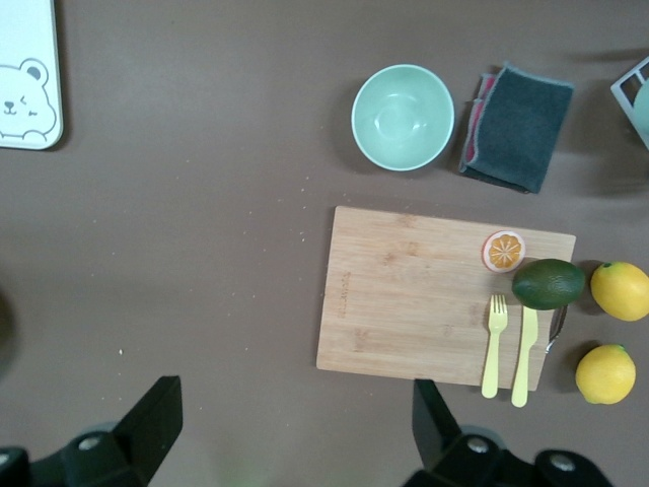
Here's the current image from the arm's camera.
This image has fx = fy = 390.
1. From pixel column 632, row 329, how far is pixel column 555, row 182? (Unit: centimeters) Round it. Digits only.
25
2. What's the distance from my viewpoint to pixel column 330, row 472? (Unit: centimeters) Round it. Digits only.
63
3. How far back from the lens is pixel column 281, row 407? (Unit: centimeters) Round it. Digits only.
60
4. Checking: how far is pixel column 128, row 261 from my camera right now? (Unit: centimeters) Round it. Digits only.
55
5. what is distance between pixel column 281, row 407 and pixel column 330, row 472
(Unit: centimeters) Round it. Digits only.
14
6. Pixel column 128, row 261 to pixel column 95, row 153, how far? (Unit: centimeters) Round it. Digits only.
15
7. Let me know the depth of pixel column 555, row 182. (Unit: centimeters) Round it. Digits only.
53
8. Tell me how far into the scene pixel column 524, row 381 sits, measured from the camera. (Unit: centimeters) Round it. Digits only.
57
